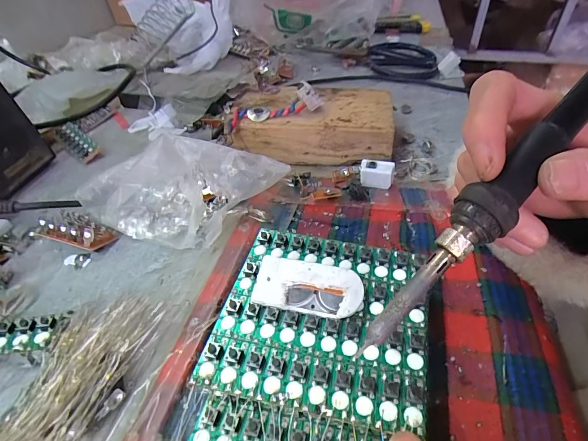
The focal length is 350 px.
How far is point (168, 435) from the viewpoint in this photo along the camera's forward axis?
159 mm

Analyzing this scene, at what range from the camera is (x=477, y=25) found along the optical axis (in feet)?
4.675

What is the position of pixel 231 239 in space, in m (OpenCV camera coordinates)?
(-0.042, 0.014, 0.245)

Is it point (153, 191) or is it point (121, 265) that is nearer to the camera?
point (121, 265)

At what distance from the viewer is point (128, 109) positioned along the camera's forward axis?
0.406 metres

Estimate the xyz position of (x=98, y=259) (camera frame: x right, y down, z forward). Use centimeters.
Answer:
(-12.9, 2.6, 24.6)

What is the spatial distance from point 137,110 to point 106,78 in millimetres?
52

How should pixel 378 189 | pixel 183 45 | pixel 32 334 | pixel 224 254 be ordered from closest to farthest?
pixel 32 334 → pixel 224 254 → pixel 378 189 → pixel 183 45

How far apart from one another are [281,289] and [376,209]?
124 mm

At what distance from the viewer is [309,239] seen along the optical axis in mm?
193

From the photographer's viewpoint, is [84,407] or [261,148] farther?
[261,148]

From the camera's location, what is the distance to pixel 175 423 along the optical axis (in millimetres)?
163

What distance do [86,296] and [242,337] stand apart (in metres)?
0.121

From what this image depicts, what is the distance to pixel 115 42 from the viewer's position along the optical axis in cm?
48.0

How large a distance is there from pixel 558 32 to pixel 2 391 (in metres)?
1.830

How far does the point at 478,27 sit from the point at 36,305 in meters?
1.775

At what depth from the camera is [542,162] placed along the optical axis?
0.122m

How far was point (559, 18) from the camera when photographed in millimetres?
1266

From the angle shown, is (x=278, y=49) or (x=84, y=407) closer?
(x=84, y=407)

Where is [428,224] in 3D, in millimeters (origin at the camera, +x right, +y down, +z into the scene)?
(98, 3, 242)

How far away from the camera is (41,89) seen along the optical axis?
0.374m

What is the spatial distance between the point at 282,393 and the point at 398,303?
0.195ft

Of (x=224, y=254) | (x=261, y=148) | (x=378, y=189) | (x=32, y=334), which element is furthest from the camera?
(x=261, y=148)
